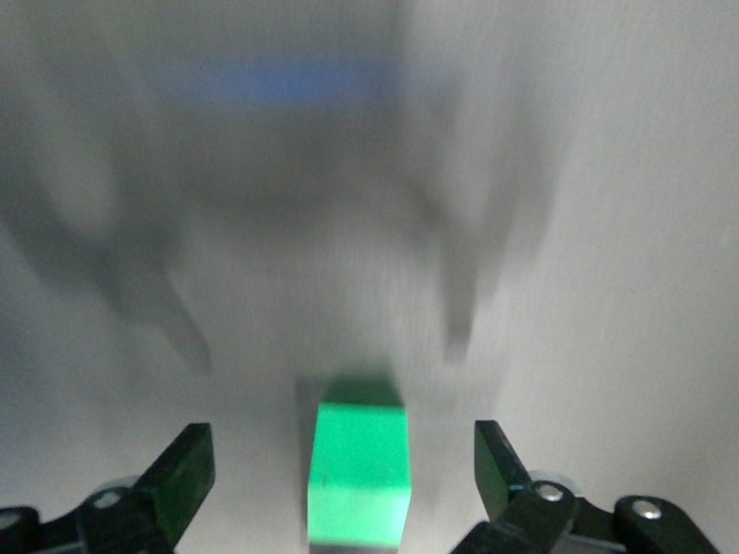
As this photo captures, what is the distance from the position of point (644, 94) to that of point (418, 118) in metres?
0.06

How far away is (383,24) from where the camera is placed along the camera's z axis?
0.11 m

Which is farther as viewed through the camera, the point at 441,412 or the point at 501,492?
the point at 441,412

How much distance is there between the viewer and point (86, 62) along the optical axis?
111mm

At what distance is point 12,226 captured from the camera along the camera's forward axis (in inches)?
5.34

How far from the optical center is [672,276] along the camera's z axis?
5.92 inches

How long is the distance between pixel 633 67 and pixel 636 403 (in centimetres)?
13.6

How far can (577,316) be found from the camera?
160 mm

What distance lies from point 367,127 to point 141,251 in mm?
81

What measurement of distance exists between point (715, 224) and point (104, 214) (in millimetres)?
189

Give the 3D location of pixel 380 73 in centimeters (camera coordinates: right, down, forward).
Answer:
(0.2, -5.3, 11.4)

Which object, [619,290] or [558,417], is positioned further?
[558,417]

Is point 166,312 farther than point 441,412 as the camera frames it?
No

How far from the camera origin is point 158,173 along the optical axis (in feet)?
0.42

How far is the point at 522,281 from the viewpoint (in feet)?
0.49

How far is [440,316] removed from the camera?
6.23 inches

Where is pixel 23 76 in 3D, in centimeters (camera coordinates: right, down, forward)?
(-8.8, -5.2, 11.2)
